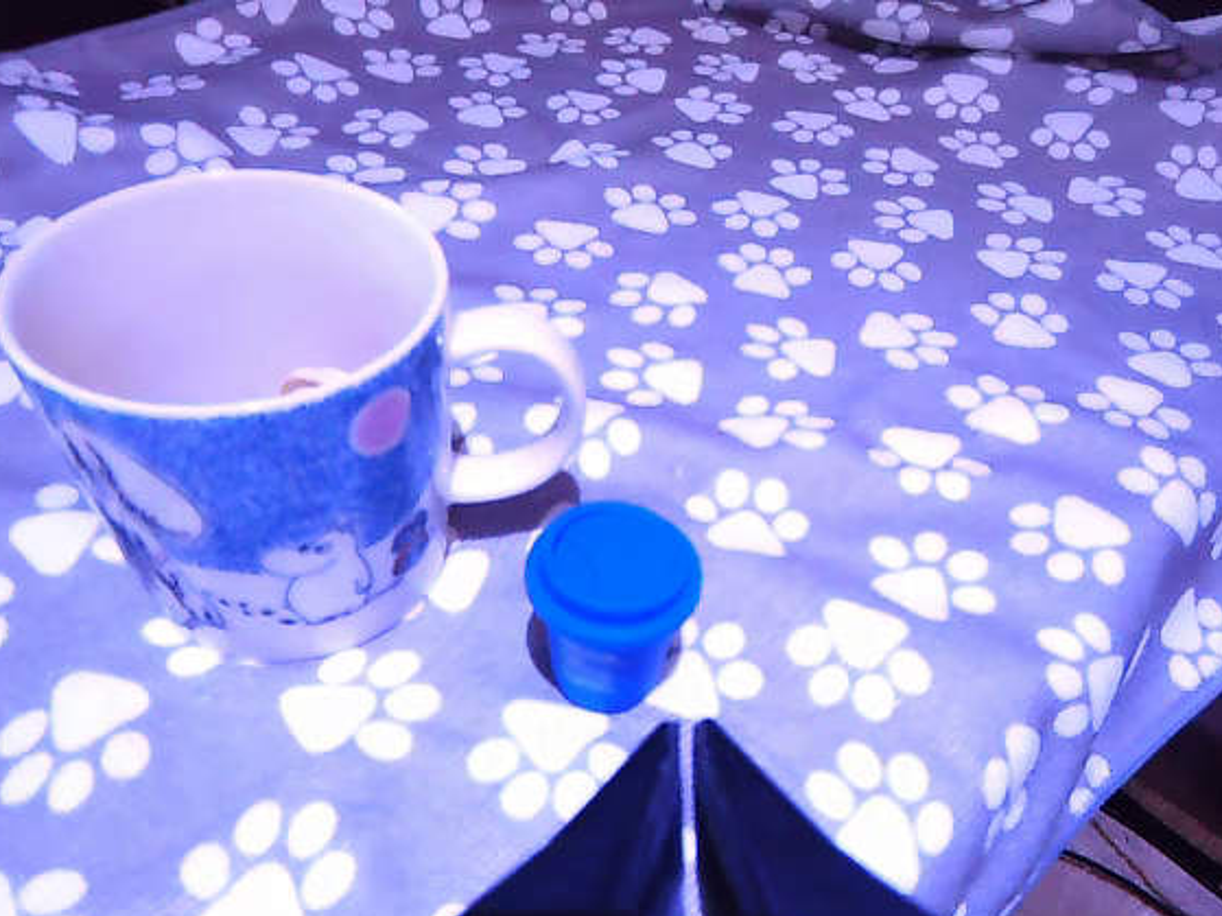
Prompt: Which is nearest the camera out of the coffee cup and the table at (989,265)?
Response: the coffee cup

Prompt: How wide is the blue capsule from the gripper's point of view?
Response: ~1.3 inches

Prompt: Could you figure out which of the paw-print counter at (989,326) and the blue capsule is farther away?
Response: the paw-print counter

